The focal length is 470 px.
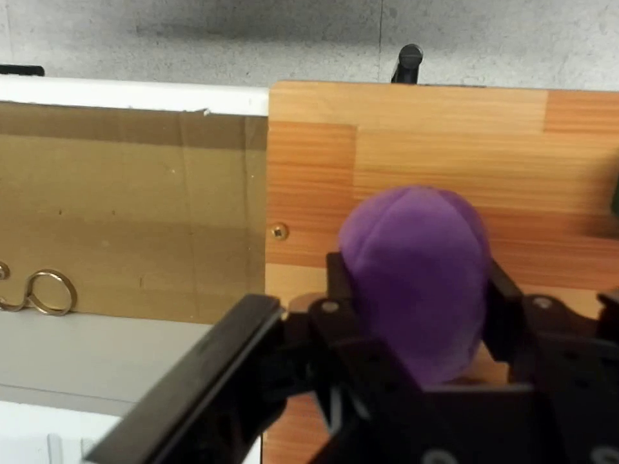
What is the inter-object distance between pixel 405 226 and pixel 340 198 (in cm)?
5.5

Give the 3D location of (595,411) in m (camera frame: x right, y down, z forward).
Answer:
(0.048, 0.030, 0.077)

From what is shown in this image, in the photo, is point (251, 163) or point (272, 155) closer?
point (272, 155)

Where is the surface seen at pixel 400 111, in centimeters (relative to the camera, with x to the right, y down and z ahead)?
(3.7, -4.9, 19.0)

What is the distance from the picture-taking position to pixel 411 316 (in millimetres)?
122

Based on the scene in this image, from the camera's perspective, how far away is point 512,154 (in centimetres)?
18.7

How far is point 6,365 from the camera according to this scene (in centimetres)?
29.9

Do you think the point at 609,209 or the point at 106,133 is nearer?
the point at 609,209

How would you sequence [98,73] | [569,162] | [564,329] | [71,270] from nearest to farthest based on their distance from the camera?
[564,329] < [569,162] < [71,270] < [98,73]

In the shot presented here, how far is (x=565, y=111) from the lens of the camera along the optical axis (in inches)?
7.08

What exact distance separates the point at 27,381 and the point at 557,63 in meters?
0.787

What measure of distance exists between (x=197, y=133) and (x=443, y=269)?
0.653 ft

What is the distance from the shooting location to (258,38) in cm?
78.0

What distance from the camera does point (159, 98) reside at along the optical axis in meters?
0.227

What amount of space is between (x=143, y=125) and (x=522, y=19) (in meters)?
0.651

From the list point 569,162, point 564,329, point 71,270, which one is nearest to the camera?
point 564,329

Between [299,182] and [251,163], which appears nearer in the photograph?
[299,182]

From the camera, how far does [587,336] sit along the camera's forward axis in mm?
110

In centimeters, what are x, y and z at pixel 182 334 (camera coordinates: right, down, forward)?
(-8.7, 7.1, 33.0)

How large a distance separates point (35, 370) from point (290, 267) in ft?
0.624

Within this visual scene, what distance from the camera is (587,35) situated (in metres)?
0.705

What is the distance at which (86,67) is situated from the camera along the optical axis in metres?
0.837
